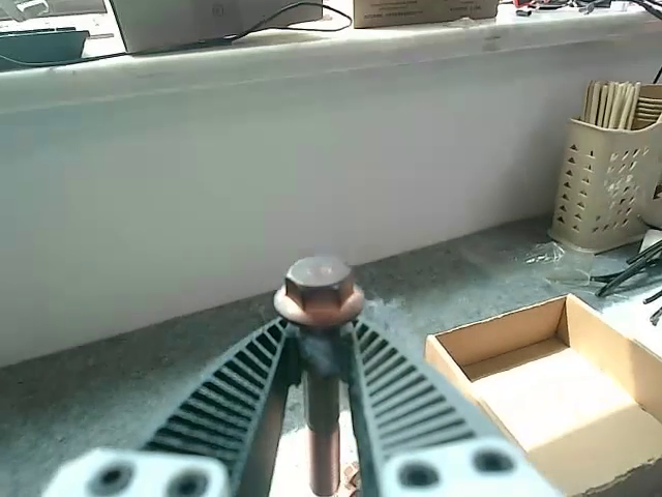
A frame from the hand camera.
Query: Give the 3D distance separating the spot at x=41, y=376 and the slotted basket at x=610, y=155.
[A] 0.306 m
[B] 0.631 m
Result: [B] 0.631 m
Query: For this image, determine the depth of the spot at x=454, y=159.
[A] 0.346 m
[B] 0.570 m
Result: [B] 0.570 m
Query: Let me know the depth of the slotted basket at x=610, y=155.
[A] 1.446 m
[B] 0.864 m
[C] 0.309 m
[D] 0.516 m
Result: [D] 0.516 m
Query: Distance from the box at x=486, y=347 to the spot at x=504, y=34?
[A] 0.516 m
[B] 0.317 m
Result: [B] 0.317 m
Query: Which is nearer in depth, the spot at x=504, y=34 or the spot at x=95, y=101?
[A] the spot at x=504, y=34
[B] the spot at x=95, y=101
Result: [B] the spot at x=95, y=101
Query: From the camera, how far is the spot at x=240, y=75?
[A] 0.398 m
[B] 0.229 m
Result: [A] 0.398 m
